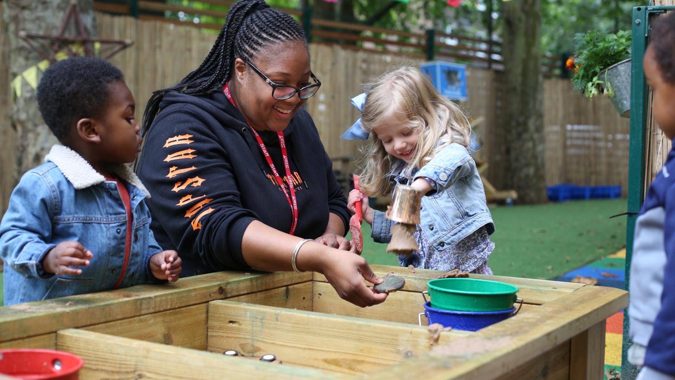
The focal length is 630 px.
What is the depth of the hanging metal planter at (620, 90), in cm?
309.6
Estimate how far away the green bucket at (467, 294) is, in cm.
167.4
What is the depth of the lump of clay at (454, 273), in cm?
205.5
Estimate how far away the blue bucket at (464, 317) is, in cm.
166.6
